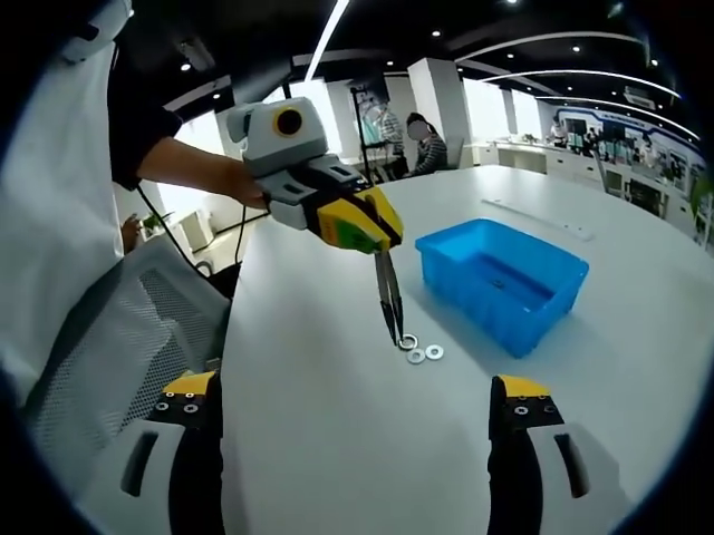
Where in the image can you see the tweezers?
(387, 293)

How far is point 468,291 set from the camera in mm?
199

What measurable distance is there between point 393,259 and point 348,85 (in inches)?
84.85

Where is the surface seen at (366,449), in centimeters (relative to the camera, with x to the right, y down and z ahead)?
(0.5, 11.8, 12.5)

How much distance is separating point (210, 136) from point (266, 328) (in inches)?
185.90

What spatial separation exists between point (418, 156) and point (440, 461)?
2.445 metres

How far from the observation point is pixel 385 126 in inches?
85.12

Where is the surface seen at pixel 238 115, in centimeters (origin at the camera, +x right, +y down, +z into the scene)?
(-10.7, -14.0, 15.5)

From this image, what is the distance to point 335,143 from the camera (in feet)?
12.984

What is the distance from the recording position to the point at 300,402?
6.55 inches

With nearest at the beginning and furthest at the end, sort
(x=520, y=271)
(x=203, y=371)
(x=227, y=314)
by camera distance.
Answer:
(x=203, y=371) < (x=520, y=271) < (x=227, y=314)

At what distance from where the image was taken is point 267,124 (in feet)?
0.514

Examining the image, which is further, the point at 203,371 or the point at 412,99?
the point at 412,99

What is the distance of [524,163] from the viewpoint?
7.834ft

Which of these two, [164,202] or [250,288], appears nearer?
[250,288]

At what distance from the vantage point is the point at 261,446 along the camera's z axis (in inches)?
5.19

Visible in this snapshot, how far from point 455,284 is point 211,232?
4.723 meters

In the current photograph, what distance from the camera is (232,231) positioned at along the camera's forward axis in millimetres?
4028
